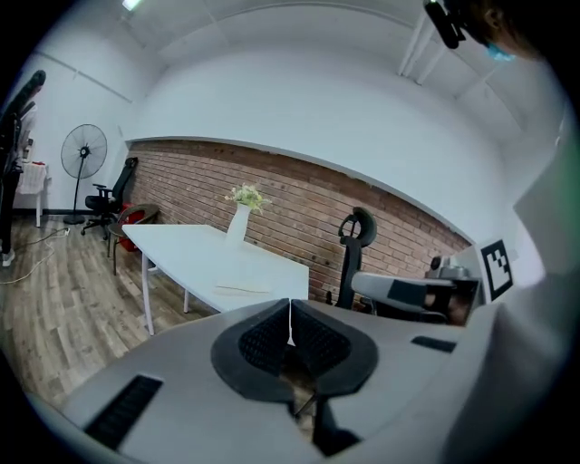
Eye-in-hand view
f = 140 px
1. checking depth order, the spot at column 279, row 227 or the case @ column 240, row 288 nearer the camera?
the case @ column 240, row 288
2. Quick one: depth of the spot at column 206, row 291?
about 31 cm
3. How far does the spot at column 310, row 257 lie from the point of view of this shot?
about 100 cm
4. I want to know how far the spot at column 288, row 257 is from the camera.
about 102 cm
5. depth of the spot at column 290, row 240
about 101 cm
6. How far would I have to move to get from the case @ column 240, row 288 to the spot at column 290, row 240 in a straight line?
about 66 cm
